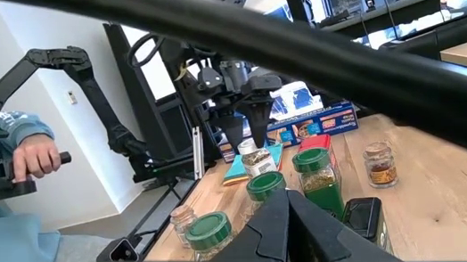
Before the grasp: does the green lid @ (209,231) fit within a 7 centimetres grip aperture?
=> Yep
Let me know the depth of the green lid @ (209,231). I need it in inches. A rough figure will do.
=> Approximately 11 inches
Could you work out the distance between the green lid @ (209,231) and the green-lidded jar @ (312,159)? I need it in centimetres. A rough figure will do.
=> Approximately 14 centimetres
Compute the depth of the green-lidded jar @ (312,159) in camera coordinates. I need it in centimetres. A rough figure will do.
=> Approximately 33 centimetres
